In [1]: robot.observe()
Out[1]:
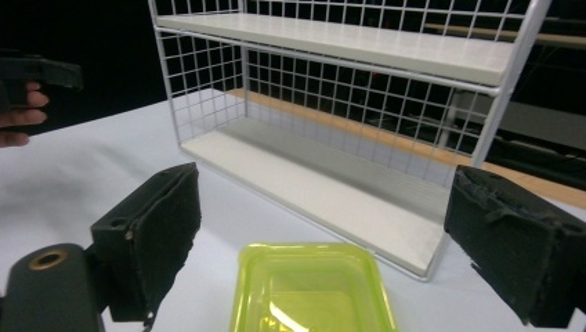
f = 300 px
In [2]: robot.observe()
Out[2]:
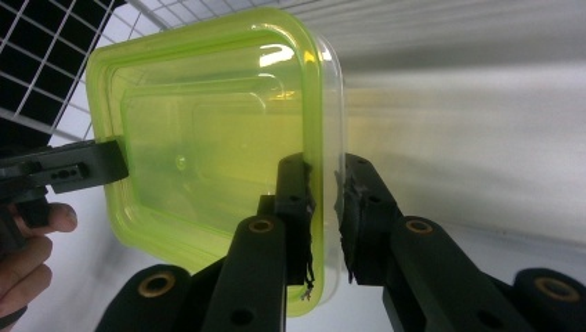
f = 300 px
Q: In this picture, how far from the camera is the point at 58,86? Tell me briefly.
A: About 57.4 cm from the camera.
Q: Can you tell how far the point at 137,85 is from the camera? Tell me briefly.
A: Roughly 18.4 cm.
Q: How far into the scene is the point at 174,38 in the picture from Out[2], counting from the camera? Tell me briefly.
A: 15.3 cm.
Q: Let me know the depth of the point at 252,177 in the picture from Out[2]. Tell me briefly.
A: Around 15.7 cm.
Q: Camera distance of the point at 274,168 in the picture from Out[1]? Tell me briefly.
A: 43.0 cm or so.
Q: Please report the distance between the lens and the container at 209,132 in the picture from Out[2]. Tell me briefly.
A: 16.8 cm from the camera.
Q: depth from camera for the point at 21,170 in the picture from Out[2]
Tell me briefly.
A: Looks like 16.4 cm.
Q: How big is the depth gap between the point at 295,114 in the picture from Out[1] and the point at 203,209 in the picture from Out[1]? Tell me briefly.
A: Roughly 24.4 cm.
